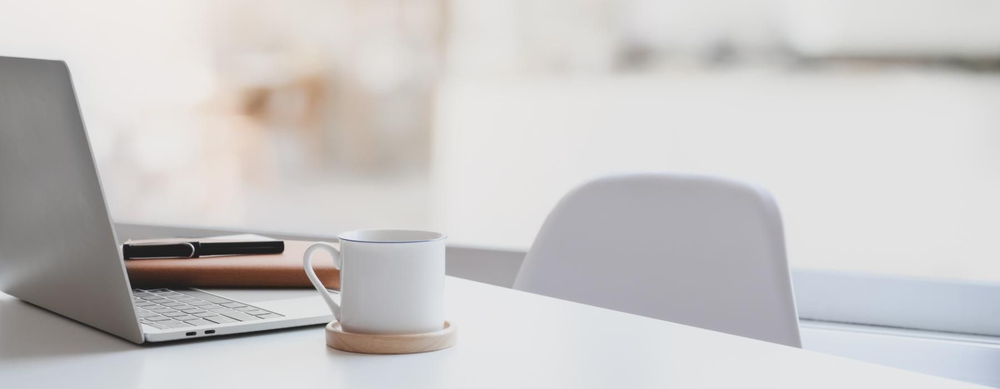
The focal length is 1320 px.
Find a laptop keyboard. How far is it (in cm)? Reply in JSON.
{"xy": [190, 309], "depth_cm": 108.0}
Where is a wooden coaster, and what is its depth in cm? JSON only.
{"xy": [390, 341], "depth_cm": 95.1}
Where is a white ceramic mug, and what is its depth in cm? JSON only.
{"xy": [386, 281], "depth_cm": 95.0}
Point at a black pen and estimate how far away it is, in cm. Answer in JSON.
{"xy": [200, 248], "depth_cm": 123.7}
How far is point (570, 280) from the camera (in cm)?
144.1
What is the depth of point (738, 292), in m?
1.33
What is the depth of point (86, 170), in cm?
92.0
